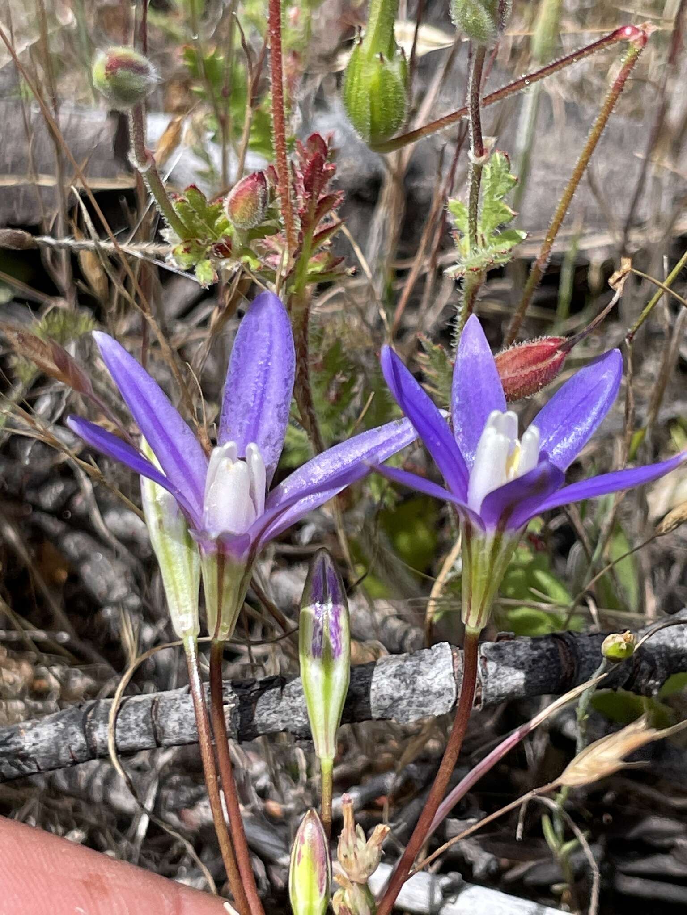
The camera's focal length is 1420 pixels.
The real width of the star-shaped purple flower seen at (x=240, y=446) is roughly 0.03 m.
The reddish flower stem seen at (x=577, y=177) is at a depth of 0.17 m.
In real life, the reddish flower stem seen at (x=577, y=177) is about 0.04 m long.
